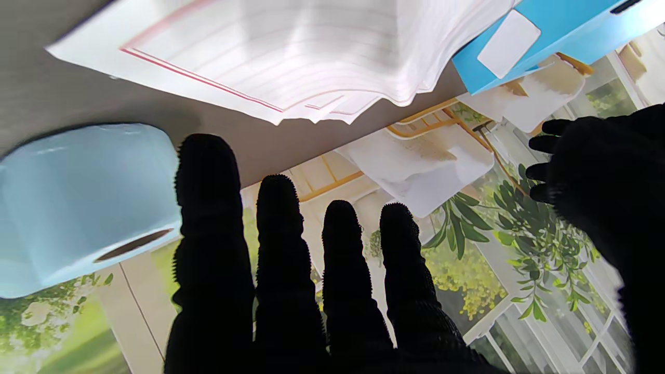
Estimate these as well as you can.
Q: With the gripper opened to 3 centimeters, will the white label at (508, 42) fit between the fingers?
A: No.
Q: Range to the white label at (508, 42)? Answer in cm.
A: 32.3 centimeters.
